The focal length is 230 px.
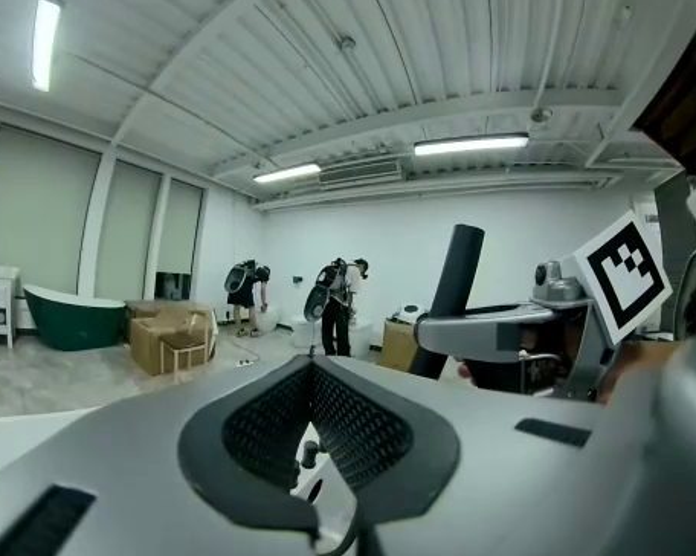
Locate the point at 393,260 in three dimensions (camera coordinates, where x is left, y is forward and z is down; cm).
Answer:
(-72.8, 373.5, -27.3)

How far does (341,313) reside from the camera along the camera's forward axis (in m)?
2.882

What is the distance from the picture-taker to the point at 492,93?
1.635 metres

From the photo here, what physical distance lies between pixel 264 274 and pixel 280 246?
1043mm

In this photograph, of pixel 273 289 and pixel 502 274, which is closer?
pixel 502 274

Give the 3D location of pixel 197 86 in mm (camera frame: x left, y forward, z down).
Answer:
(1425, 1453, -1857)

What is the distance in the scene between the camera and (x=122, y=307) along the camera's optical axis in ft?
6.731

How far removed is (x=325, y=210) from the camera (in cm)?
417.3

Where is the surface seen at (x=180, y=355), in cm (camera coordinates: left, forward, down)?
(169.3, 201.1, 88.0)

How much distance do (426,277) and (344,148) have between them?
2260 millimetres

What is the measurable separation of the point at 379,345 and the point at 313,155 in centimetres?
318.2

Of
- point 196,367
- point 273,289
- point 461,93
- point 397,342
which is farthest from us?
point 273,289

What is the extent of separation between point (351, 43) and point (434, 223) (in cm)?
277.9

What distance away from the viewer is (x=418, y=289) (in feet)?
11.791

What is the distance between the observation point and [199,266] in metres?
3.553

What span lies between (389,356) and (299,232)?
2.777 meters

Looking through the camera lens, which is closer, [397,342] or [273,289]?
[397,342]

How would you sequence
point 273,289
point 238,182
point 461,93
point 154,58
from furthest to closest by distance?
1. point 273,289
2. point 238,182
3. point 461,93
4. point 154,58

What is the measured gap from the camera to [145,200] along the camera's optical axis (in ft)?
8.480

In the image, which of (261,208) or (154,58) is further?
(261,208)

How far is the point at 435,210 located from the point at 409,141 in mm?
1223

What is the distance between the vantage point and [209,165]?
10.614 feet

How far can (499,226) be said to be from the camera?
316.5 centimetres
